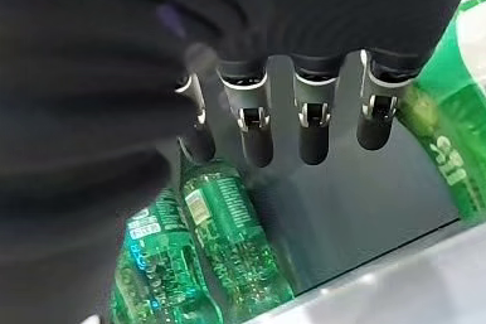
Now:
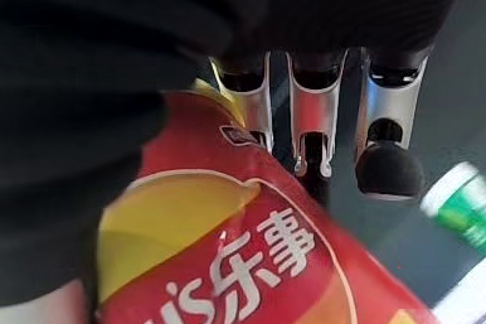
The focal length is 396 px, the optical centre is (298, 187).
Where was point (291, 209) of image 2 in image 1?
moved
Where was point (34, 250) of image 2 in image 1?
on the gripper
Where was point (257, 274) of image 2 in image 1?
moved
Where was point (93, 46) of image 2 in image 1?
on the gripper
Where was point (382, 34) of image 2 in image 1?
on the gripper
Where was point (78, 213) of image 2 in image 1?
on the gripper
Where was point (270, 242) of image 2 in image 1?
moved
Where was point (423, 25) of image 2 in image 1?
on the gripper
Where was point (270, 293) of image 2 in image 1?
moved
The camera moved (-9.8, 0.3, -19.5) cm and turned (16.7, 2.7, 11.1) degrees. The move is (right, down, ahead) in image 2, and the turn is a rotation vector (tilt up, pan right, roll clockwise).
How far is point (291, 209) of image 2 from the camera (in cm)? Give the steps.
Match in image 1: it moved, so can't triangulate
Depth by eye ≈ 9.2 cm
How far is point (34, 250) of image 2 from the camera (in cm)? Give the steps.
Match in image 1: it moves with the camera, so can't triangulate
Depth by eye ≈ 6.1 cm
